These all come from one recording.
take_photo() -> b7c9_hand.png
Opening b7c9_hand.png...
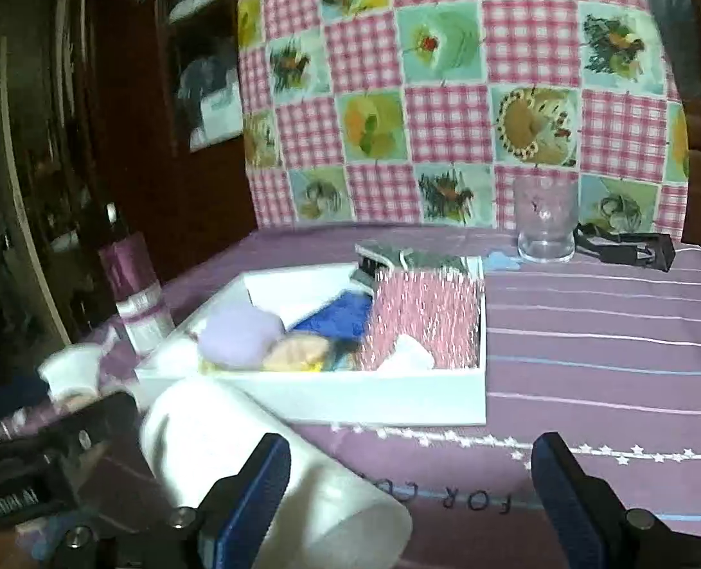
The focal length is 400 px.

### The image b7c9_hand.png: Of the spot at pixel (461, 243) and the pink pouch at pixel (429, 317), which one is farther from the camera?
The farther one is the spot at pixel (461, 243).

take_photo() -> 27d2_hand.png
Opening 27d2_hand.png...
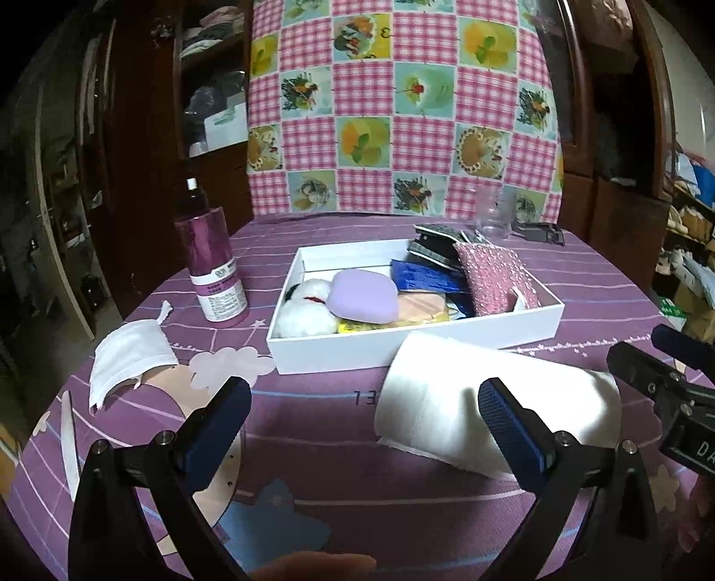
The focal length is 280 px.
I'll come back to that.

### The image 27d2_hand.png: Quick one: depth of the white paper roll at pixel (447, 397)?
I'd say 128 mm.

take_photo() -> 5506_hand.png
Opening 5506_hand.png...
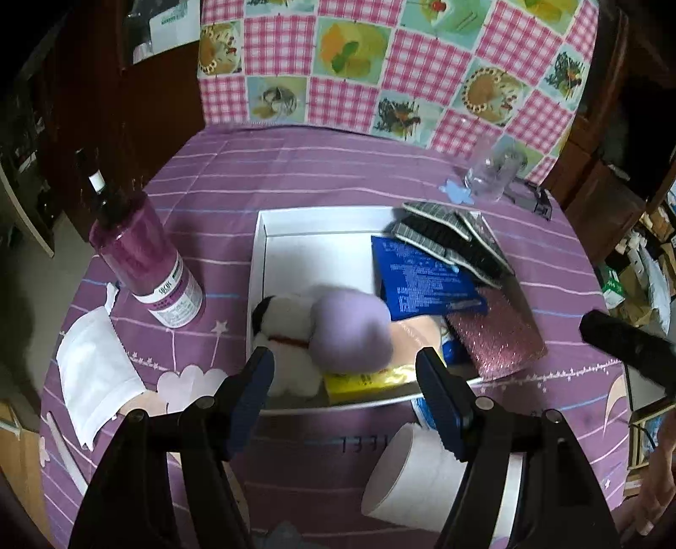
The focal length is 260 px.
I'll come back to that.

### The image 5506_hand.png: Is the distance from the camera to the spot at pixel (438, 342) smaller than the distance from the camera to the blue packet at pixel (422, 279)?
Yes

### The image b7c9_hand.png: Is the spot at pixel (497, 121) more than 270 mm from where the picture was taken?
Yes

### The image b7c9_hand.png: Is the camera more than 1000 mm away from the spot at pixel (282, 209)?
No

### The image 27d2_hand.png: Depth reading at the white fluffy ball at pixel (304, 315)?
Approximately 225 mm.

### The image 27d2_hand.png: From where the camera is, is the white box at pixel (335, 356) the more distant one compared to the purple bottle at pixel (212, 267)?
No

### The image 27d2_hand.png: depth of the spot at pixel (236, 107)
Roughly 552 mm.

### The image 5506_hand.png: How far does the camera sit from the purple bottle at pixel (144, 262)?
I'd say 143 mm.

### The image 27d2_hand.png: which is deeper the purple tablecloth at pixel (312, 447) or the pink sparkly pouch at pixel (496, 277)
The pink sparkly pouch is farther.

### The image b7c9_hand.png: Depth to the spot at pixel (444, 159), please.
555 mm from the camera.

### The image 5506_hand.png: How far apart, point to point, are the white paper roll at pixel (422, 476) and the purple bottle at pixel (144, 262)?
Around 231 mm, point to point.

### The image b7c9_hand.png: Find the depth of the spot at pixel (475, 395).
Roughly 205 mm.

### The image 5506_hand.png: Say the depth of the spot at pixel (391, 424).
The camera is 191 mm from the spot at pixel (391, 424).

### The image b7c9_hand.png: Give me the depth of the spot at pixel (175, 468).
It's roughly 155 mm from the lens.

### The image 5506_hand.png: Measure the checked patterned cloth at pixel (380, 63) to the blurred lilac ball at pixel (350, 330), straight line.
They're about 415 mm apart.

